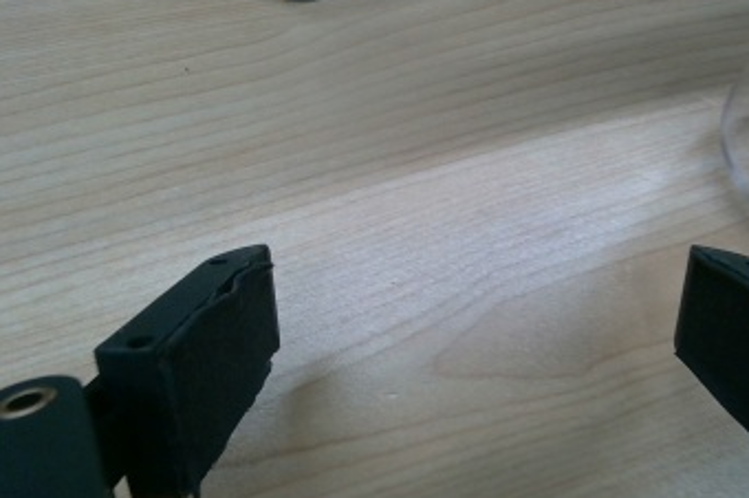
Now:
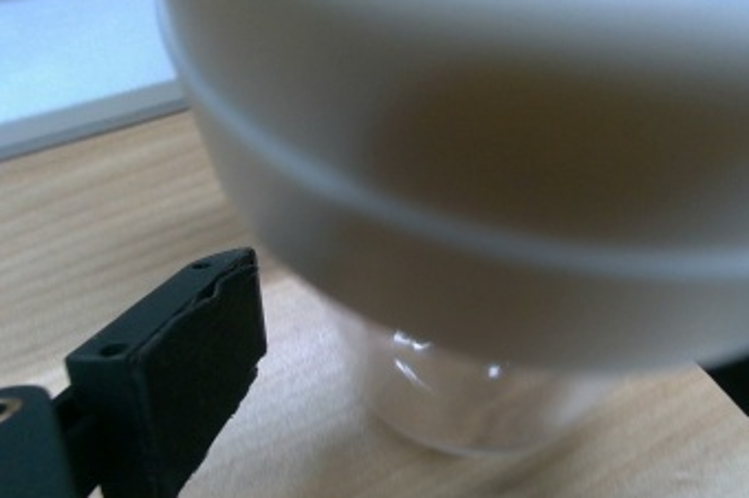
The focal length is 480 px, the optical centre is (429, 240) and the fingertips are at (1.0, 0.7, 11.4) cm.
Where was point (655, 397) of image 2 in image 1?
out of view
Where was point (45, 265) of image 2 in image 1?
[385, 88]
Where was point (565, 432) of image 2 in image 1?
out of view
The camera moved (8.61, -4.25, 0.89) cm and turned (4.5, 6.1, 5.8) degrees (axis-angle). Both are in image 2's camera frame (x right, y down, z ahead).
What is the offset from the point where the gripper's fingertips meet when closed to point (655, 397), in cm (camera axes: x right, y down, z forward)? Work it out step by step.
Same point in image 1: out of view, so can't triangulate
Estimated depth ~ 12.9 cm
Right of the camera = (x - centre x) * depth / focal length = (655 - 429) * 12.9 / 480 = 6.1 cm
Down from the camera = (y - centre y) * depth / focal length = (397 - 240) * 12.9 / 480 = 4.2 cm
From the fingertips = (right, down, depth) - fingertips = (6.1, 4.2, 12.9) - (1.0, 0.7, 11.4) = (5.1, 3.5, 1.5) cm
Would closing now pinch that exact spot? no
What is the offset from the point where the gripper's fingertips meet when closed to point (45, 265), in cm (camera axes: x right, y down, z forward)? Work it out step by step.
Same point in image 1: (385, 88)
Lens distortion: small
With the camera's turn undone = (385, 88) rotated by (-4.5, -6.1, -5.8) degrees = (321, 134)
Disparity in x = 321 - 45 = 276 px
Pixels from centre = 321 - 429 = -108 px
Depth = (focal length * move right - pixels from centre * move ahead) / disparity = (480 * 8.61 - (-108) * 0.89) / 276 = (4132.8 - (-96.12)) / 276 = 4228.92 / 276 = 15.3 cm
Right of the camera ~ -12.4 cm
Down from the camera ~ 0.8 cm
From the fingertips = (right, down, depth) - fingertips = (-12.4, 0.8, 15.3) - (1.0, 0.7, 11.4) = (-13.4, 0.1, 3.9) cm
Would closing now pinch that exact spot? no
